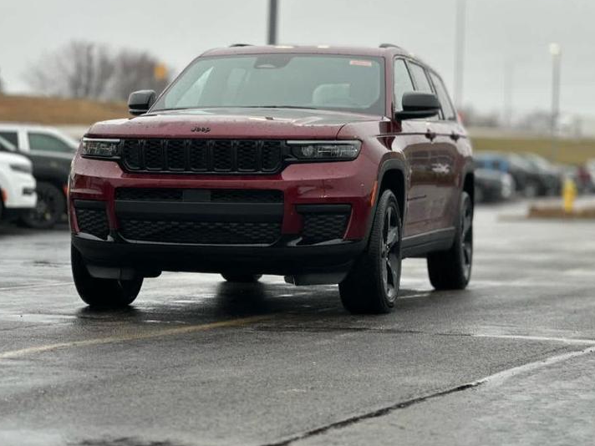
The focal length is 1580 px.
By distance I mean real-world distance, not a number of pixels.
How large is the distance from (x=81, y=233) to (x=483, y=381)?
145 inches

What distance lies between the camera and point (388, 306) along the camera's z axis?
36.2 feet

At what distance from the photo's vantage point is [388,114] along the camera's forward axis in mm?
11511

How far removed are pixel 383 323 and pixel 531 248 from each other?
12.7 meters

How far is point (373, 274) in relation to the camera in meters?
10.6

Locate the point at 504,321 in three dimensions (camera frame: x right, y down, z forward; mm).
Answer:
(1417, 678, 10831)

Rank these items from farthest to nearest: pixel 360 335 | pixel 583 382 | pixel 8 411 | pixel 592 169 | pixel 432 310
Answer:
1. pixel 592 169
2. pixel 432 310
3. pixel 360 335
4. pixel 583 382
5. pixel 8 411

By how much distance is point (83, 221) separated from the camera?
1053 centimetres

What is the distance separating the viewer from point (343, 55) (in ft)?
39.7

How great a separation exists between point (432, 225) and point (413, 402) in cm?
578

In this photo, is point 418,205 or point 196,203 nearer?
point 196,203

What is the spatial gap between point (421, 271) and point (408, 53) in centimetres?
384

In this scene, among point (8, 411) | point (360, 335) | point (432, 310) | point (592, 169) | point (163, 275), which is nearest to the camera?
point (8, 411)

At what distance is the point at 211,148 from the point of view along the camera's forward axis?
10.1 metres

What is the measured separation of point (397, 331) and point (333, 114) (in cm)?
184

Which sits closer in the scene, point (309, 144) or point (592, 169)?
point (309, 144)

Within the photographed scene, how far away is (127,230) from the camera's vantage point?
33.8 feet

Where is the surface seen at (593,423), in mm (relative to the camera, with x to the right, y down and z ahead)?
(1258, 853, 6722)

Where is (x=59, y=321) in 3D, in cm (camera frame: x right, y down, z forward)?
(-152, 63, 1008)

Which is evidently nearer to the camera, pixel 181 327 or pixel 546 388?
pixel 546 388

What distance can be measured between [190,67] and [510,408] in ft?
19.5

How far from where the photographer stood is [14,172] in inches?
861

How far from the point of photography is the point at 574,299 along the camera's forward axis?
13018mm
